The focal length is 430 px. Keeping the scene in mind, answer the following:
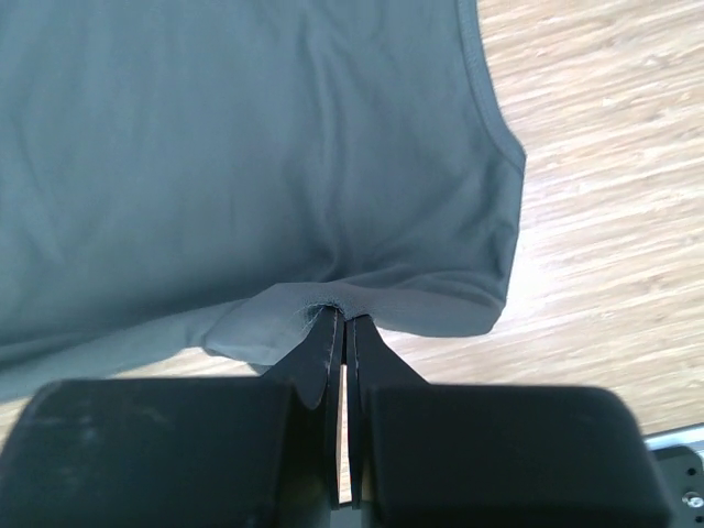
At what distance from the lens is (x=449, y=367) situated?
0.312 metres

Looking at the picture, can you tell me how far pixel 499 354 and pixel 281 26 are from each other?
0.267 m

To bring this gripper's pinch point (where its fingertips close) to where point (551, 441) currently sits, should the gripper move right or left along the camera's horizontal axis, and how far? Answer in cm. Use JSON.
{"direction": "right", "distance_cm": 1.7}

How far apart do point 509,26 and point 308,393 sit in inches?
11.05

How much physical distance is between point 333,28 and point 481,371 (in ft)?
0.833

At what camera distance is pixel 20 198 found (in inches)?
11.71

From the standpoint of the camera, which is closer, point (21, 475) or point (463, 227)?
point (21, 475)

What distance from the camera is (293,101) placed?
0.281m

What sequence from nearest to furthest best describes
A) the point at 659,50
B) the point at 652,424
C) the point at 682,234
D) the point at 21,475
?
the point at 21,475 → the point at 659,50 → the point at 682,234 → the point at 652,424

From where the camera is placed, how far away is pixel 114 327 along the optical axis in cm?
31.2

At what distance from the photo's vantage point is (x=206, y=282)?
302mm

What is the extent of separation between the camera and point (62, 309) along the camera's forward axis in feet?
1.013

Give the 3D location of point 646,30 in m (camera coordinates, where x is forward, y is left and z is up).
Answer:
(0.267, -0.183, 0.146)

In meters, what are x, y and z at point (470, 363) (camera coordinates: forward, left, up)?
(0.311, -0.084, -0.072)

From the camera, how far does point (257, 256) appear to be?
0.983ft

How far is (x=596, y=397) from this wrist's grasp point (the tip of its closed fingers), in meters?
0.118

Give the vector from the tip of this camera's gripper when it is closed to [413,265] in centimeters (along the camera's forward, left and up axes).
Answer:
(14.5, -4.3, 1.6)

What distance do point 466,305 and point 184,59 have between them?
0.247 m

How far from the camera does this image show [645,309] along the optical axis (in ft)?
0.981

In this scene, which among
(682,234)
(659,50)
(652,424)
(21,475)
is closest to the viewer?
(21,475)

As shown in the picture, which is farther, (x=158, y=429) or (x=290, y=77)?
(x=290, y=77)

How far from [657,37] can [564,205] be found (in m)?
0.115

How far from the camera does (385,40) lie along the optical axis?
0.273 metres

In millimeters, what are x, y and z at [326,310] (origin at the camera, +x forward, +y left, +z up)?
(135, 9, -15)

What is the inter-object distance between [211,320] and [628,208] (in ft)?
0.969

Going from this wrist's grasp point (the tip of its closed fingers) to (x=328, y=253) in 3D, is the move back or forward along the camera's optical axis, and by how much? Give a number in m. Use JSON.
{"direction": "forward", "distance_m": 0.147}
